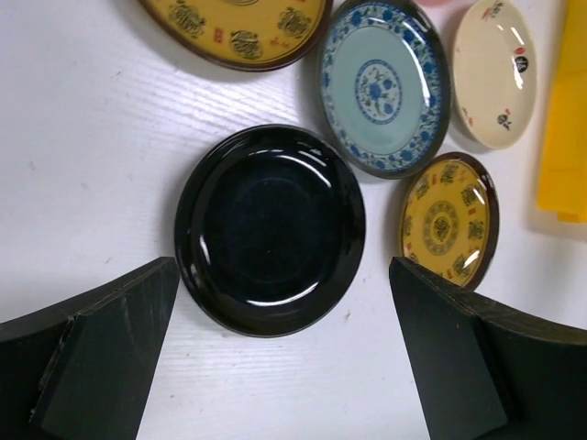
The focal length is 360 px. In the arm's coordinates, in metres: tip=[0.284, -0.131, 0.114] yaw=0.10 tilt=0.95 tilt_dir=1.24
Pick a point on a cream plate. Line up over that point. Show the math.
Cream plate: pixel (493, 54)
Spot straight below the gripper: (209, 243)
Gap right in the picture ≈ 0.316 m
Gap up in the picture ≈ 0.187 m
Picture right, in the arm's axes = (cos(yaw), sin(yaw)) = (cos(0.10), sin(0.10)) = (0.995, 0.100)
Picture up, in the arm's axes = (-sin(yaw), cos(yaw)) = (-0.100, 0.995)
Move = gap right × picture right + gap up × picture up = 0.316 × (0.995, 0.100) + 0.187 × (-0.100, 0.995) = (0.296, 0.218) m
Target = tip + move = (0.284, -0.131) + (0.296, 0.218) = (0.580, 0.087) m
Distance to move = √(0.296² + 0.218²) = 0.368 m
Lined up to begin with (within 0.02 m)? 0.368 ≥ 0.02, so no
